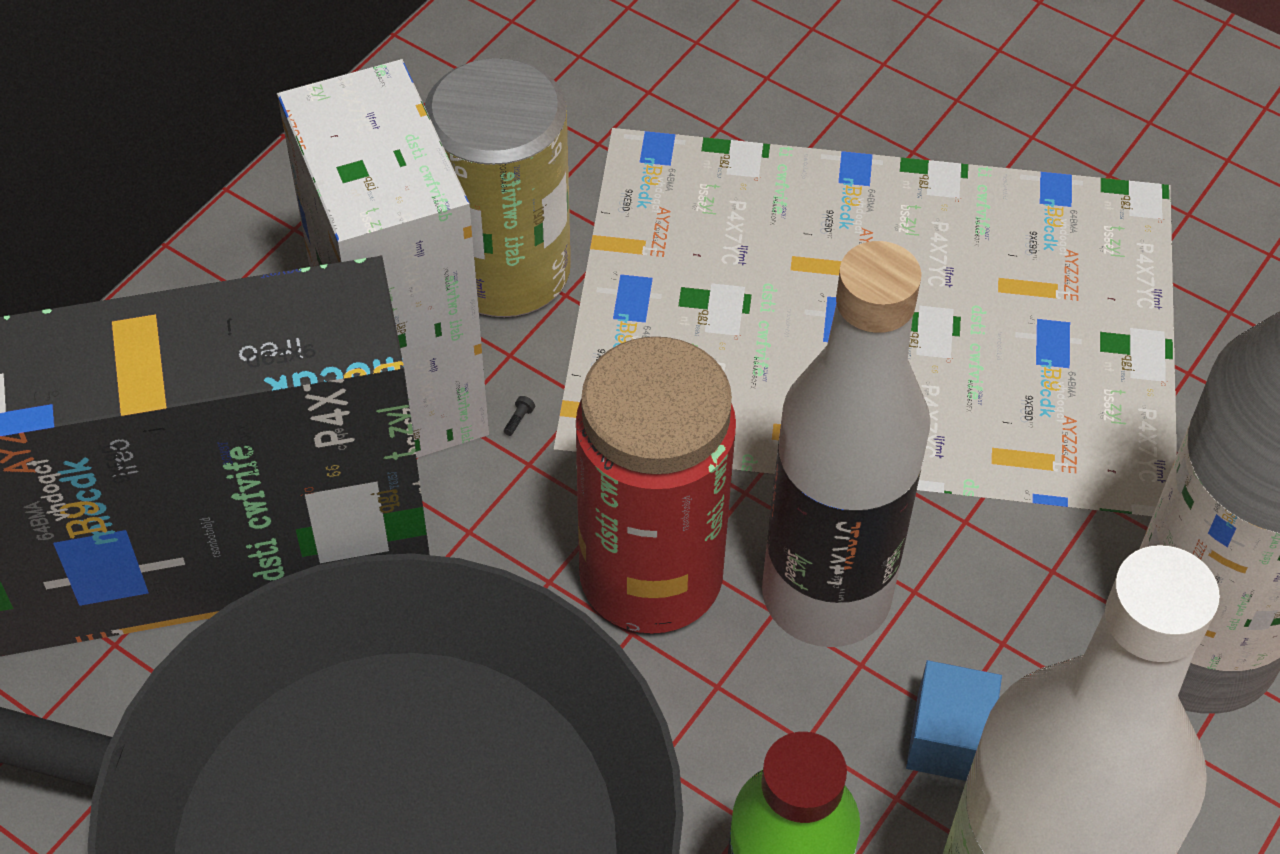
| farther from lens, the can located at [509, 178] or the bottle located at [849, 459] | can |
| farther from lens, the jar located at [654, 483] or the spot at pixel [1076, 209] | spot at pixel [1076, 209] |
| farther from lens, the spot at pixel [740, 470] or the spot at pixel [726, 468] | spot at pixel [740, 470] |
| farther from lens, the spot at pixel [1072, 381] or the block located at [950, 718] | spot at pixel [1072, 381] |
